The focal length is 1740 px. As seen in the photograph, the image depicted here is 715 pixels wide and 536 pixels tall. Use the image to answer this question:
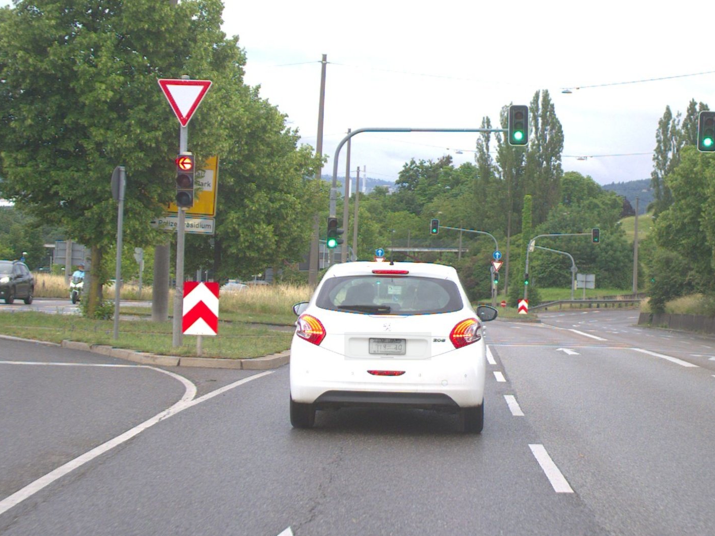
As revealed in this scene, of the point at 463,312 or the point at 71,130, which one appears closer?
the point at 463,312

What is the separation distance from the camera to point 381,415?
47.8ft

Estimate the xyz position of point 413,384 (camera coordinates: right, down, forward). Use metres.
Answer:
(0.45, 0.92, 13.80)

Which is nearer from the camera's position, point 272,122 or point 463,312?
point 463,312

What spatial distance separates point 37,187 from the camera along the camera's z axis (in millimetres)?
37327

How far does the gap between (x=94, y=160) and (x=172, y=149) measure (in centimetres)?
408

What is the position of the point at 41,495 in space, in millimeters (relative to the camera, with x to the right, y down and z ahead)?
(-1945, 1391, 10717)

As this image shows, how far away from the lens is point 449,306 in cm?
1396

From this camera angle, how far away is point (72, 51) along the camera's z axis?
1451 inches

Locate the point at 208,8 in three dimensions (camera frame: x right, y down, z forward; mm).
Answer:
(-3250, -5603, 37808)

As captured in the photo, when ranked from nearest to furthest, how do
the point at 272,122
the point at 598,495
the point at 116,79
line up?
the point at 598,495, the point at 116,79, the point at 272,122

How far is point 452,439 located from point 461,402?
951mm

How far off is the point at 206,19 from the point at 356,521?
30.5m

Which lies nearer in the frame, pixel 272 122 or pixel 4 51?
pixel 4 51

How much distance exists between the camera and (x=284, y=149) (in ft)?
185

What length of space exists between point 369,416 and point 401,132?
31889 millimetres

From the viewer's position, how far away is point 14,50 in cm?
3848

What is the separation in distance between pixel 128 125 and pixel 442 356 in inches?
968

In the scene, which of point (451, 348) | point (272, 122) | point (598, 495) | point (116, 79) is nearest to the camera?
point (598, 495)

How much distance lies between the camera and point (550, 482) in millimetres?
11828

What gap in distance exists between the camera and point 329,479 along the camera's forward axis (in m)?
11.7

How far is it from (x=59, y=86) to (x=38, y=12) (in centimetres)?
165

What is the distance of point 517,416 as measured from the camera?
683 inches
